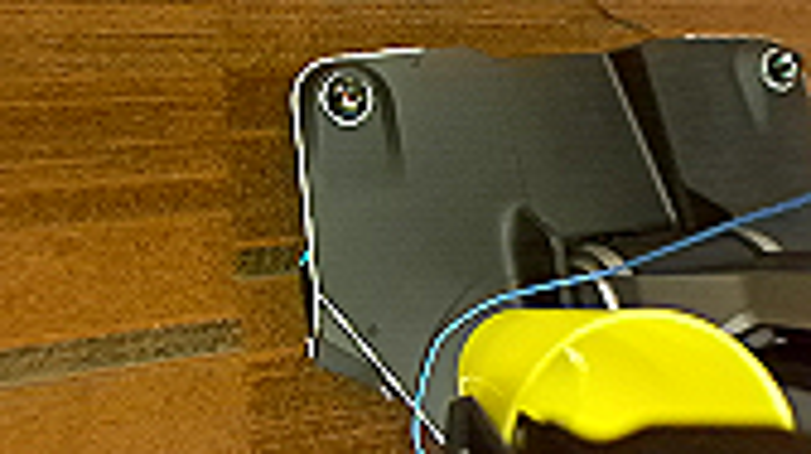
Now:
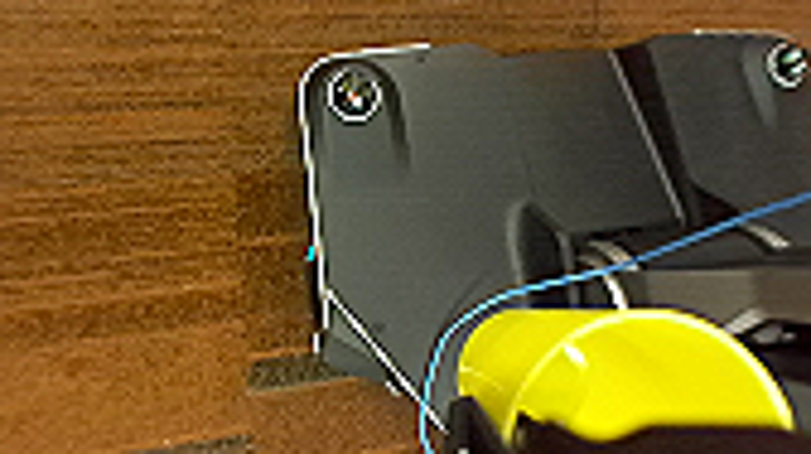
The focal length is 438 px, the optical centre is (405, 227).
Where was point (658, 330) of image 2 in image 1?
on the gripper
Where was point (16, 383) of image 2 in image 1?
out of view
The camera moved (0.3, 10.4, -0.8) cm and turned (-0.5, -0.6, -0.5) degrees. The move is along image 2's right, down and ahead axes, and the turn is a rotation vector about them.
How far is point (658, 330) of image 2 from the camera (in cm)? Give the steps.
Same point in image 1: it moves with the camera, so can't triangulate
Depth ≈ 14.1 cm
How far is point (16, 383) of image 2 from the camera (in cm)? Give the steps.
Same point in image 1: out of view, so can't triangulate
Depth ≈ 61.6 cm
